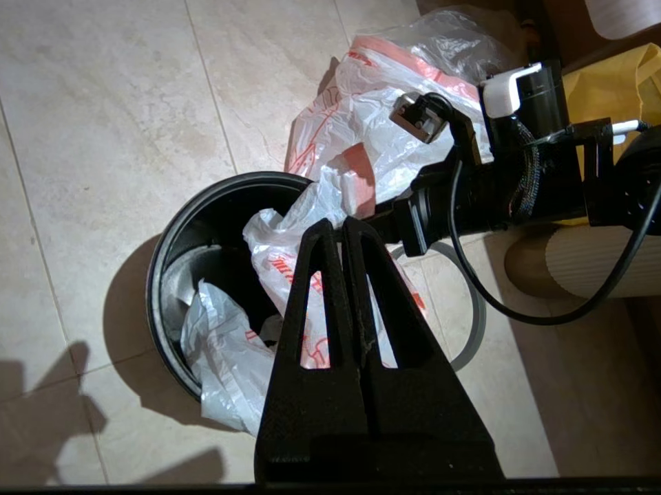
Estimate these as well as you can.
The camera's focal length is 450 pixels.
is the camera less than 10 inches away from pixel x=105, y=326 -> no
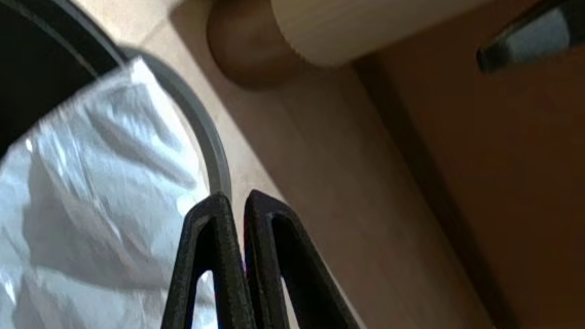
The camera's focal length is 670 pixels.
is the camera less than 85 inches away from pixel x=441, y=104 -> yes
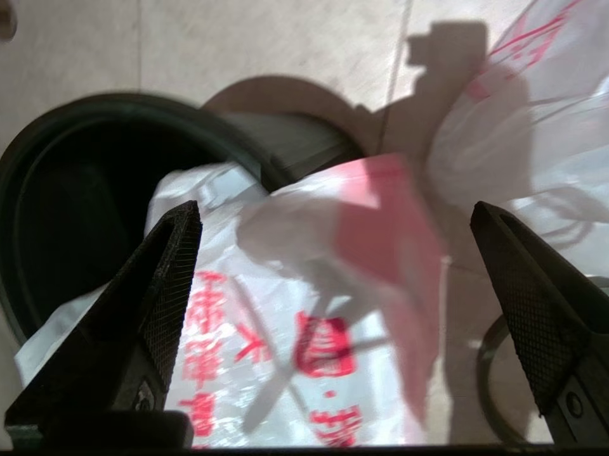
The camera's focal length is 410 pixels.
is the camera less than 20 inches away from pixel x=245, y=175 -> yes
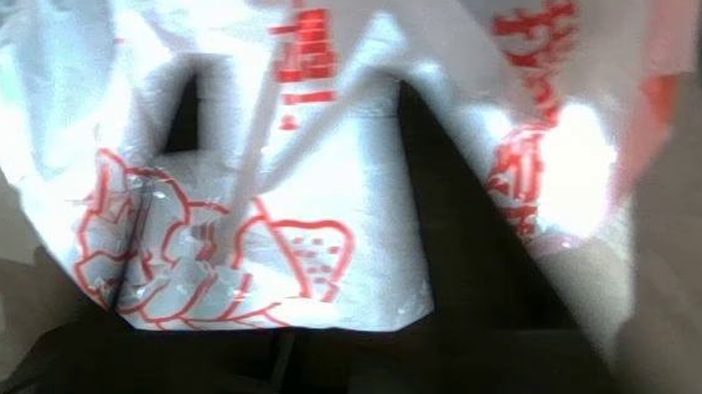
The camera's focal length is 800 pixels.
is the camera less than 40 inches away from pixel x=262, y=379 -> yes
